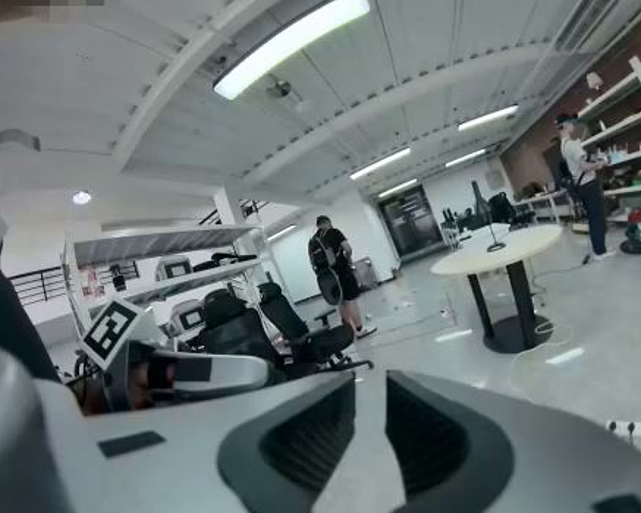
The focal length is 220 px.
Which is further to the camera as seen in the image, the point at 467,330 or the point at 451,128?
the point at 451,128

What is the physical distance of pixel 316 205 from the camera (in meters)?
5.482

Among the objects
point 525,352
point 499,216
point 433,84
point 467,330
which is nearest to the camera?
point 525,352

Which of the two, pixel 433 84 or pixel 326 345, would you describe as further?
pixel 433 84

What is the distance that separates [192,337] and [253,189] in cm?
269.6

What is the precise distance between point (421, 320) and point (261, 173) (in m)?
3.121

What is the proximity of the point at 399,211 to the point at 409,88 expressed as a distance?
3.366 meters

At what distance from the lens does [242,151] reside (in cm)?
285.0

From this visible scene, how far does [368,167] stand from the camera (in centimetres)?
382.3

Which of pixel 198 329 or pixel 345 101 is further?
pixel 345 101

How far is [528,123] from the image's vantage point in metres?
3.290

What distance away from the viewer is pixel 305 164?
12.753ft

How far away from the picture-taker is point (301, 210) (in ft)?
17.907

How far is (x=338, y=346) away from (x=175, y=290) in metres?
1.668

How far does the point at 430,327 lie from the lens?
2170mm

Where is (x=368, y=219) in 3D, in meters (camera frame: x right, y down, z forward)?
(1.173, -0.932, 5.297)

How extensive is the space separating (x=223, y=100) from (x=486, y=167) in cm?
580.3

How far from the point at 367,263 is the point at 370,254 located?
23.7cm

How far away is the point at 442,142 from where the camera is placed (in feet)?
13.986

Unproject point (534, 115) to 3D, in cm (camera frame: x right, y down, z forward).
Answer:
(461.8, -337.2, 300.1)

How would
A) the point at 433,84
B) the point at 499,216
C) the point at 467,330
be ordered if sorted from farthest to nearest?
the point at 499,216 → the point at 433,84 → the point at 467,330

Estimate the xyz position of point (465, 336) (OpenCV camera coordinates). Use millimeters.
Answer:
(1279, 734, 1626)

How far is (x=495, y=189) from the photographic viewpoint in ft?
14.478
